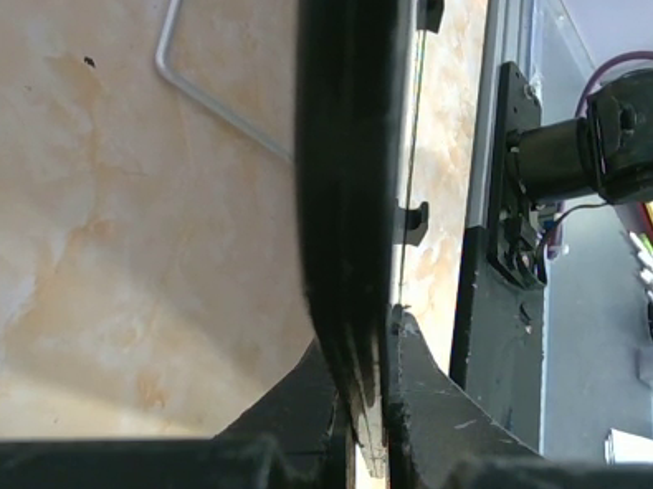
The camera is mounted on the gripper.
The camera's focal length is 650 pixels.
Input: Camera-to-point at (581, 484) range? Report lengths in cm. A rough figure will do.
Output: approximately 3 cm
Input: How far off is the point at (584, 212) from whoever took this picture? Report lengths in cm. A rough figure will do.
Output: approximately 68 cm
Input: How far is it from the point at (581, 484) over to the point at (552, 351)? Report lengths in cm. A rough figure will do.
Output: approximately 54 cm
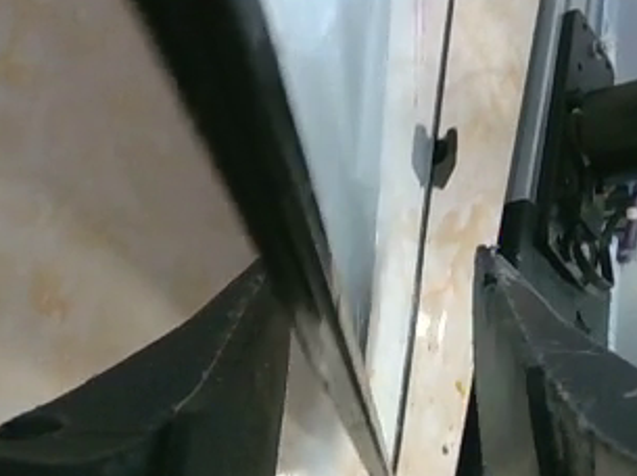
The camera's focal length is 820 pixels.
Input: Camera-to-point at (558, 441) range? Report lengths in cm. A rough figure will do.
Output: approximately 8 cm
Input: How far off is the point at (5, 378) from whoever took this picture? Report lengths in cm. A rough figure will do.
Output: approximately 21 cm
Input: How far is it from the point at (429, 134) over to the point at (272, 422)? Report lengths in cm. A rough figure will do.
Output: approximately 27 cm
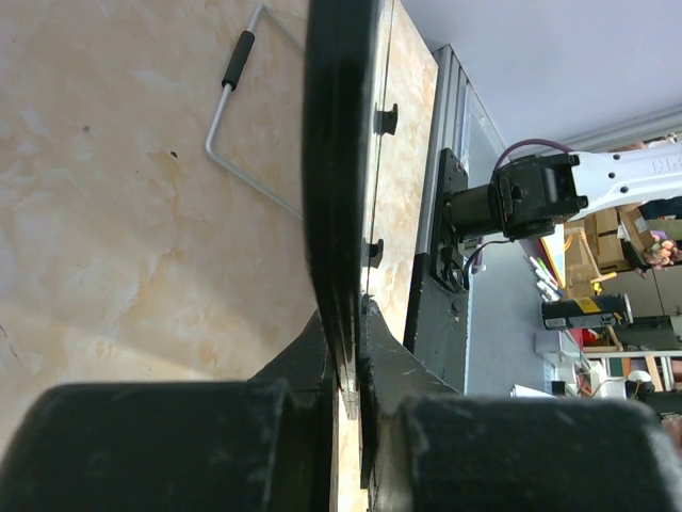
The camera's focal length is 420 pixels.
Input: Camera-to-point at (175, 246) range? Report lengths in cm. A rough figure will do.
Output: approximately 24 cm
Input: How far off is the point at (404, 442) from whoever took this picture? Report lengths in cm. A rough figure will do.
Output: approximately 4 cm
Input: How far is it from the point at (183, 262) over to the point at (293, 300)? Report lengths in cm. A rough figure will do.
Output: approximately 9 cm
